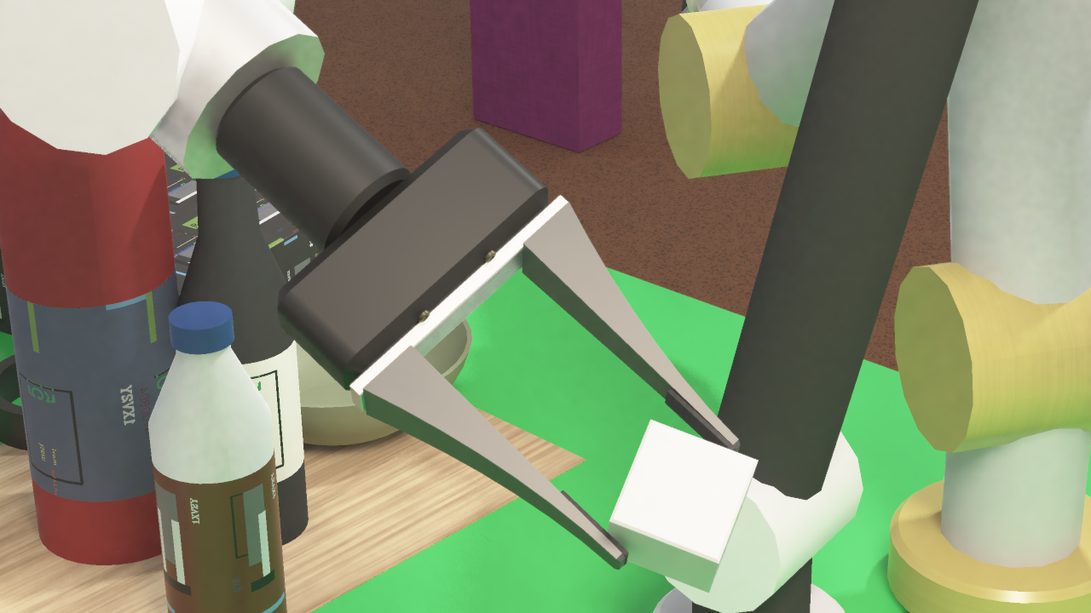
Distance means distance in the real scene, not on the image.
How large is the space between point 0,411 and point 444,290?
0.576 m

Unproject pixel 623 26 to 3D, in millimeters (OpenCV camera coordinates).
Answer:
(147, -529, 4363)

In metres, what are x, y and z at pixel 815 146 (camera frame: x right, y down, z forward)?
(0.113, -0.067, 0.967)

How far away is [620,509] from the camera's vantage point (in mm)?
810

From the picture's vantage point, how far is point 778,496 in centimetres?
105.4

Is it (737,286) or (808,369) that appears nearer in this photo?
(808,369)

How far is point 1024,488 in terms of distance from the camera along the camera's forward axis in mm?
1142

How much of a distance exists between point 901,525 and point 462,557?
9.23 inches

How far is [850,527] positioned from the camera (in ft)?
4.145

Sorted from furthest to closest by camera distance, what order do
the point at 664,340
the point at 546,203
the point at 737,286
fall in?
1. the point at 737,286
2. the point at 664,340
3. the point at 546,203

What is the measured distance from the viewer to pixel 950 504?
3.855 ft

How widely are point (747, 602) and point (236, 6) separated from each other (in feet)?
1.254

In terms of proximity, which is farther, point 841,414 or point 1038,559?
point 1038,559

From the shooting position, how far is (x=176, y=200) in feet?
4.936

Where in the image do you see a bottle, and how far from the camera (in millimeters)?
[215,474], 1098 millimeters

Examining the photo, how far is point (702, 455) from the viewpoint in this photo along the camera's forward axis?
0.818 m

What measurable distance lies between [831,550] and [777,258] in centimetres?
29.1

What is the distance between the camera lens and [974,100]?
109.0 cm
